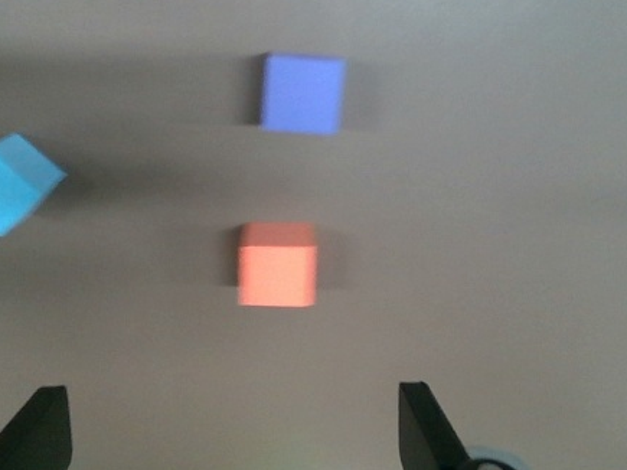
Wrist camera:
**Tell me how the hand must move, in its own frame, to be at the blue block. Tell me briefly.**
218 mm left, 28 mm up and 326 mm forward.

